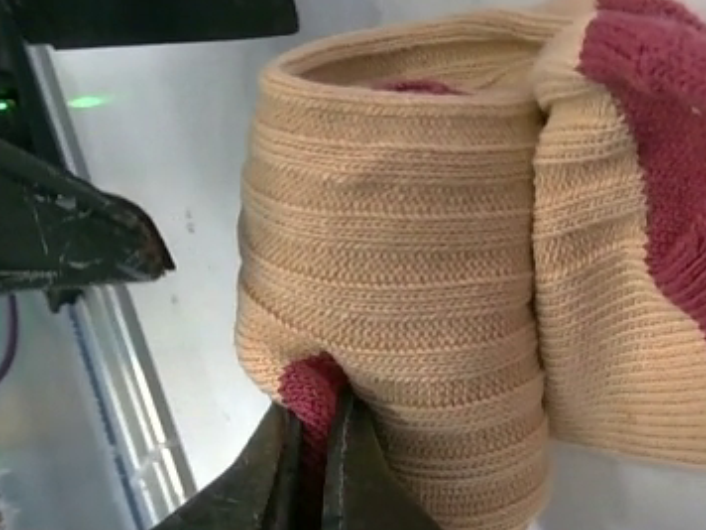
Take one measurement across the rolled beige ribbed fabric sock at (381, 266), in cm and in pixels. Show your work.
Real size ≈ 5.2 cm
Opposite edges: (240, 255), (534, 279)
Apparent size = √((534 - 240)² + (279 - 255)²) = 295 px
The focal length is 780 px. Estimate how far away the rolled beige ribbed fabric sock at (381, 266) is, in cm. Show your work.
Depth = focal length × real size / apparent size = 780 × 5.2 / 295 = 13.7 cm
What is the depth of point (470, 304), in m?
0.125
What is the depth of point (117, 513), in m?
0.444
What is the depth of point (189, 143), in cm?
27.7
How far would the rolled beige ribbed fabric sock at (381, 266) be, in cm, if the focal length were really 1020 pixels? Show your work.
Depth = focal length × real size / apparent size = 1020 × 5.2 / 295 = 18.0 cm
